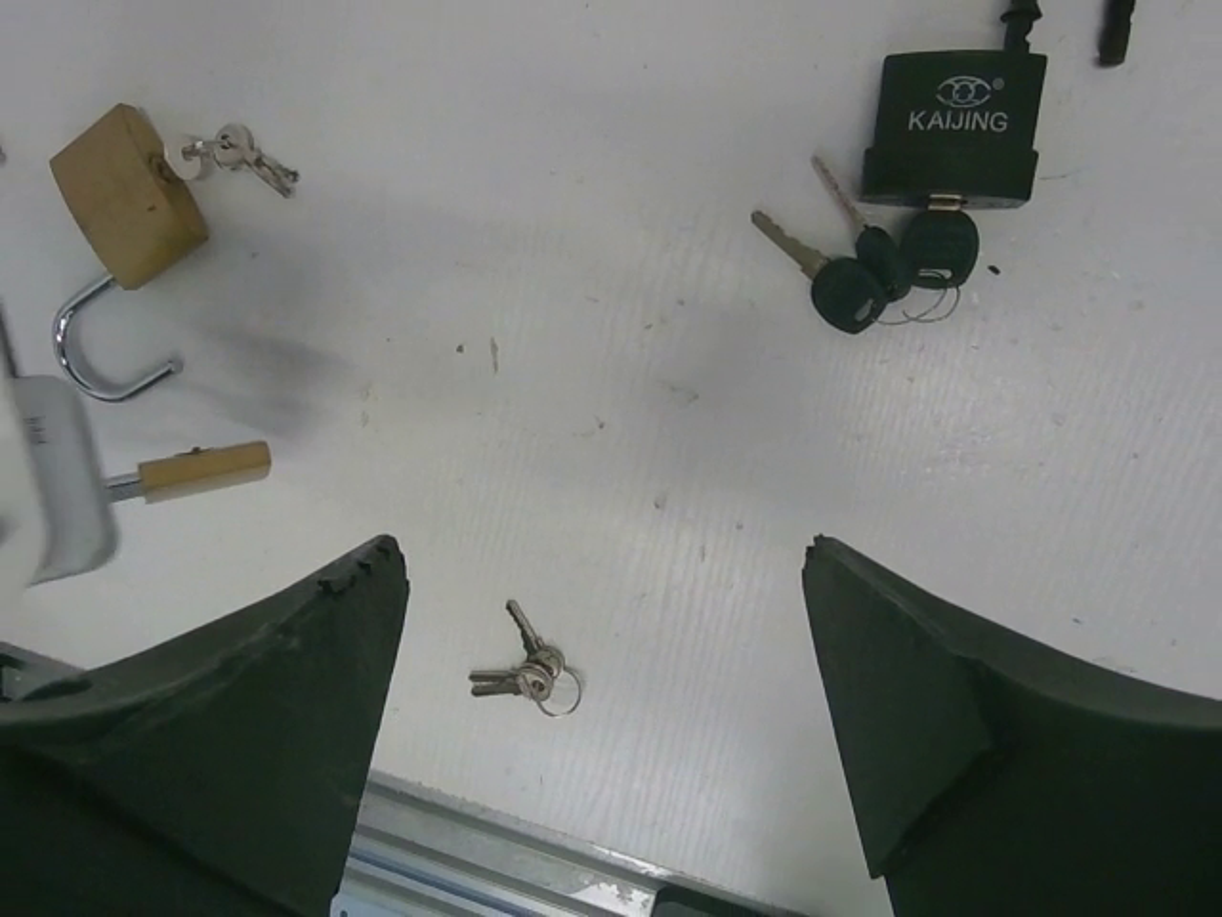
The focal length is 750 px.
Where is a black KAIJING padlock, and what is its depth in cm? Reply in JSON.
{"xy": [957, 109], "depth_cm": 25.2}
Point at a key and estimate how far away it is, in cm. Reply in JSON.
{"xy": [850, 300], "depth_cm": 28.4}
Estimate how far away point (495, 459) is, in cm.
34.4
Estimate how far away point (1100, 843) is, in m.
0.062
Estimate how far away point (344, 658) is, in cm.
11.3
